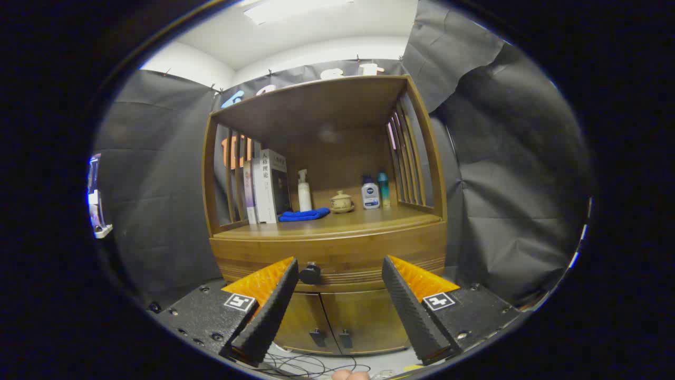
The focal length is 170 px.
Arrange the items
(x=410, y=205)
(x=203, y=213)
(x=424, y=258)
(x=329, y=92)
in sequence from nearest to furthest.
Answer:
(x=424, y=258), (x=329, y=92), (x=410, y=205), (x=203, y=213)

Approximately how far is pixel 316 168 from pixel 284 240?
418 mm

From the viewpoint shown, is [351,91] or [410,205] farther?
[410,205]

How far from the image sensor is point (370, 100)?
0.413 meters

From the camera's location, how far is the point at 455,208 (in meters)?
0.780

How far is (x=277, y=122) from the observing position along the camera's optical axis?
1.595 ft

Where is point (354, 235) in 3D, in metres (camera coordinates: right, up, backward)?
(0.022, -0.077, -0.300)

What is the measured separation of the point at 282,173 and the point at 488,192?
93.1cm

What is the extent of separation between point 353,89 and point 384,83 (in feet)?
0.265

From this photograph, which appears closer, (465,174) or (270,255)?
(270,255)

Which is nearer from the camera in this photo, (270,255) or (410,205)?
(270,255)

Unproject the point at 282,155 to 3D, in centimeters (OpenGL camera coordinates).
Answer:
(-23.0, 18.5, -63.2)

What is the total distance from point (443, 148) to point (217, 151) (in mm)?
1536

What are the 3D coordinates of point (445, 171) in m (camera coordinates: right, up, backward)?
(0.554, 0.159, -0.791)

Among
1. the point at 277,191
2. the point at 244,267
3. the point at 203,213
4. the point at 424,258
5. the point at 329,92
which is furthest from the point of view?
the point at 203,213

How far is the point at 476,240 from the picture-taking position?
2.076 feet

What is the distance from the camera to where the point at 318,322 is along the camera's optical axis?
1.024 feet

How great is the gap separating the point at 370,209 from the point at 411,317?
544 mm

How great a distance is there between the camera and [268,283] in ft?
0.316

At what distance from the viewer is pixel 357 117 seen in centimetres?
53.1

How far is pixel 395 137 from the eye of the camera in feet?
1.740

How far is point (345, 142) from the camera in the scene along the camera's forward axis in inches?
25.53

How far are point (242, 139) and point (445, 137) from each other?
0.998 meters
